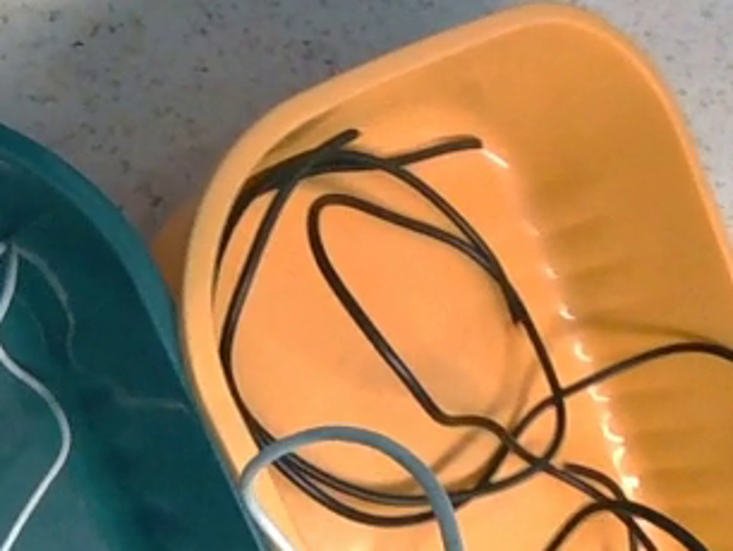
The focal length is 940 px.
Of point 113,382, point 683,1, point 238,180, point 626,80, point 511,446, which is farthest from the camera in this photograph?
point 683,1

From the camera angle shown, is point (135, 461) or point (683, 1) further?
point (683, 1)

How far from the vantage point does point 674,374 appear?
0.963 ft

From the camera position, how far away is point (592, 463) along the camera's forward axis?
1.000 ft

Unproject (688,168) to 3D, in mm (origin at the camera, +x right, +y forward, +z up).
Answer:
(92, 260, 30)

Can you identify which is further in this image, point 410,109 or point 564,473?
point 564,473

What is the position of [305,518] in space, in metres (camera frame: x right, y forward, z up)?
(-0.016, 0.251, -0.065)

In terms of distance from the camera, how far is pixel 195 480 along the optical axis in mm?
192

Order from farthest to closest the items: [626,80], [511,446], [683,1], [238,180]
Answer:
1. [683,1]
2. [511,446]
3. [626,80]
4. [238,180]

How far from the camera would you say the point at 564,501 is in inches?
11.65

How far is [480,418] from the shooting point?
26.9cm

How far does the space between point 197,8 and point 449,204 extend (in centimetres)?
9.1

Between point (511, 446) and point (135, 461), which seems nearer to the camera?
point (135, 461)

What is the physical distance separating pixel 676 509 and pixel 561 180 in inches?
4.72

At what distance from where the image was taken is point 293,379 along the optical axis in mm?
253

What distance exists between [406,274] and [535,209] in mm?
53

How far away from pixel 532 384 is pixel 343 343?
0.235 ft

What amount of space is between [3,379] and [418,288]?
0.117 meters

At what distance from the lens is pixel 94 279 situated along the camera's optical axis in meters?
0.184

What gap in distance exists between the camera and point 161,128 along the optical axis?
0.249m

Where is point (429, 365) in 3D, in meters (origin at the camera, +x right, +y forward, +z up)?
(0.019, 0.278, -0.027)

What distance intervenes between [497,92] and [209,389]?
14.3cm

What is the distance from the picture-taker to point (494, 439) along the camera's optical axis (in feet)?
0.944
